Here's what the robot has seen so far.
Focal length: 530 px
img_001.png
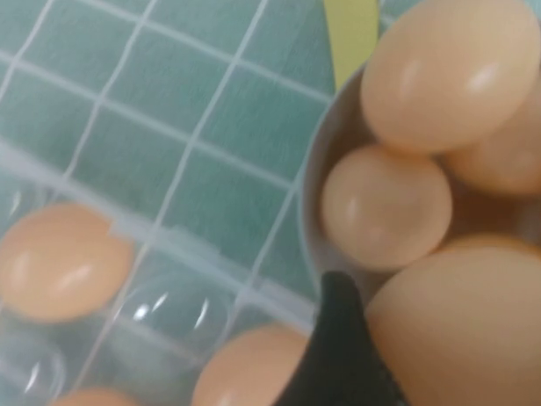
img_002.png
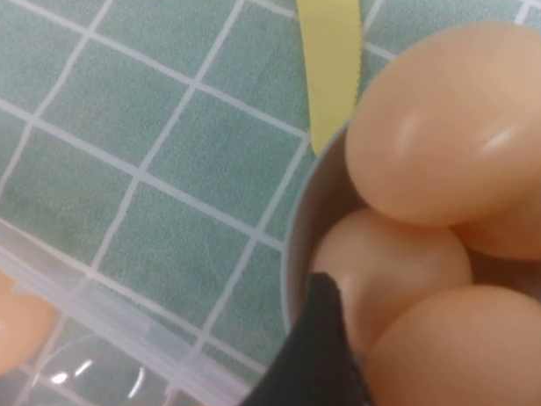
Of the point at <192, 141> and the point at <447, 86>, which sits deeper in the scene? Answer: the point at <192, 141>
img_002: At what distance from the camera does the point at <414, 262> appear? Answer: 0.128m
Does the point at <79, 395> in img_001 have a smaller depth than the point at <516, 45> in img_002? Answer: no
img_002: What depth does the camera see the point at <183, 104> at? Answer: 0.187m
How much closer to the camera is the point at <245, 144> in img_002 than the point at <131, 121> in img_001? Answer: 0.041m
